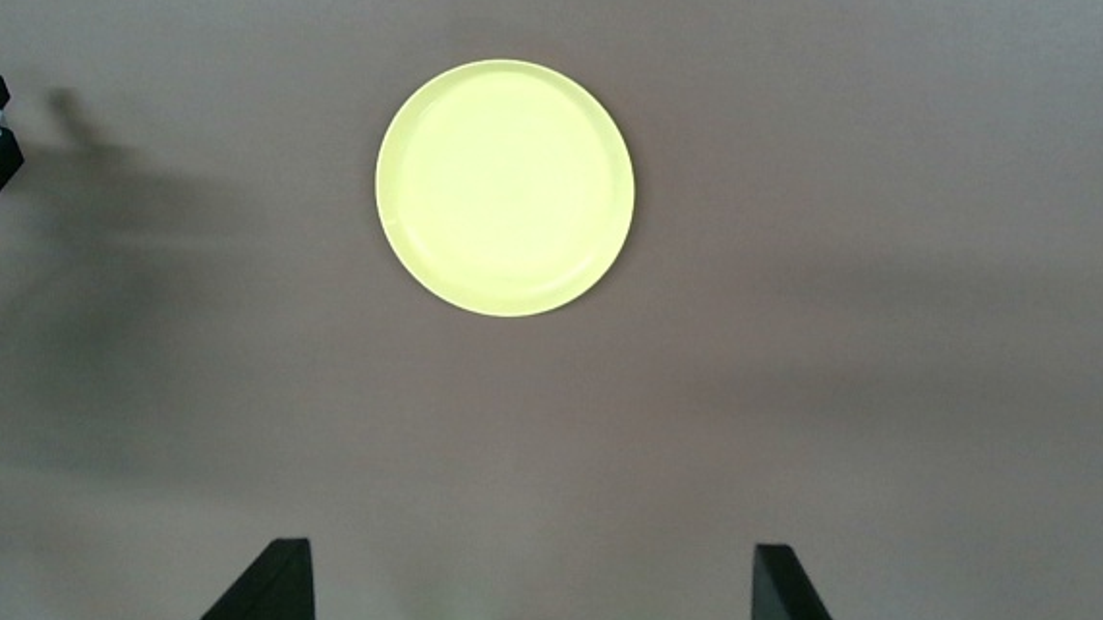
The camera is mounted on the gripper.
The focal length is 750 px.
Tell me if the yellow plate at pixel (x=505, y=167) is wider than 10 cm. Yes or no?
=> Yes
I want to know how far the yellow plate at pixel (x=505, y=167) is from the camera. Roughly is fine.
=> It's roughly 54 cm from the lens.
